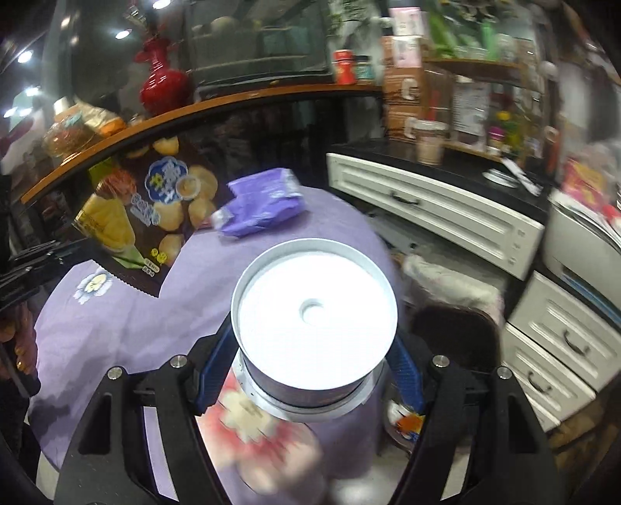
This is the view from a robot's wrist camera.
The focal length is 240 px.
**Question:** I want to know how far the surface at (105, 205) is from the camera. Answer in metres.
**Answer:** 0.13 m

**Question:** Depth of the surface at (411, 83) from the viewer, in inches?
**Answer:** 26 in

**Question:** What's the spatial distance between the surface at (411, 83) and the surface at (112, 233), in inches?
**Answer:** 38 in

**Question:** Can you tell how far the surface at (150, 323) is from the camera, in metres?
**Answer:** 0.25 m

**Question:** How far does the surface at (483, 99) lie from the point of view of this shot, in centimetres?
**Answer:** 44 cm

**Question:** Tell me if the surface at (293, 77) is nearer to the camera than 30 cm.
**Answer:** no

